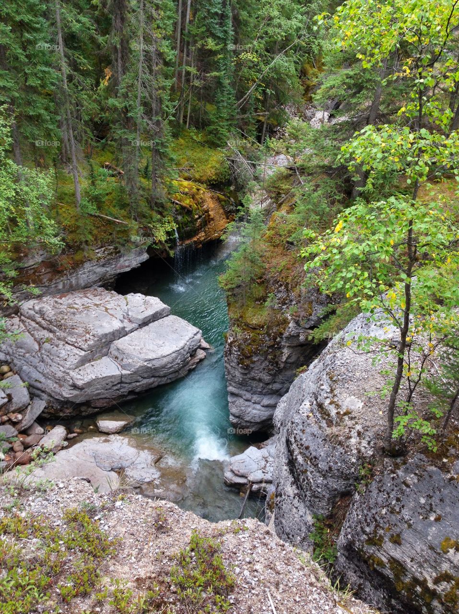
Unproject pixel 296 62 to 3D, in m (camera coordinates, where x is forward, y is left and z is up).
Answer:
(30.61, -6.09, 22.21)

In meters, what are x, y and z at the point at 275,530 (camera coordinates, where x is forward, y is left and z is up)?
(7.94, -1.07, -5.26)

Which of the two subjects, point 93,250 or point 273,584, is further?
point 93,250

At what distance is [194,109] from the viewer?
2775cm

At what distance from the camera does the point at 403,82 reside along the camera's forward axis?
11.4 metres

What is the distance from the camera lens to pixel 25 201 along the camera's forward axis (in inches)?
579

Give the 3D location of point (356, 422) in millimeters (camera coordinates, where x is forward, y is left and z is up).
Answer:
(6969, -2625, -2392)

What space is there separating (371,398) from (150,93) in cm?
1822

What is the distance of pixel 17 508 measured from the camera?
18.4ft

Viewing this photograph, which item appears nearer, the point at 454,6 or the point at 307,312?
the point at 454,6

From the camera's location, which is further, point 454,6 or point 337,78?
point 337,78

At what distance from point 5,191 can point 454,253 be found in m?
13.6

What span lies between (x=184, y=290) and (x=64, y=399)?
10963 millimetres

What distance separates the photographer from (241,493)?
1206 cm

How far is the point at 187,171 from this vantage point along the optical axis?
81.4ft

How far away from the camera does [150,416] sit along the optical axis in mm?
15055

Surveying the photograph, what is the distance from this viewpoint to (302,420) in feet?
25.8

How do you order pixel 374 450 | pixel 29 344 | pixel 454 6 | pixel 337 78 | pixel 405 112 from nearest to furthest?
pixel 454 6 < pixel 405 112 < pixel 374 450 < pixel 337 78 < pixel 29 344

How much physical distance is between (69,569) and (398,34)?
9002 mm

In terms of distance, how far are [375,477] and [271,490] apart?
4130 mm

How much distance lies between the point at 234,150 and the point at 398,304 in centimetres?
2256

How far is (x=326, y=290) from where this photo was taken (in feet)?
18.2

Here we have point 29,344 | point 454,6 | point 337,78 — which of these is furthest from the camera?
point 29,344
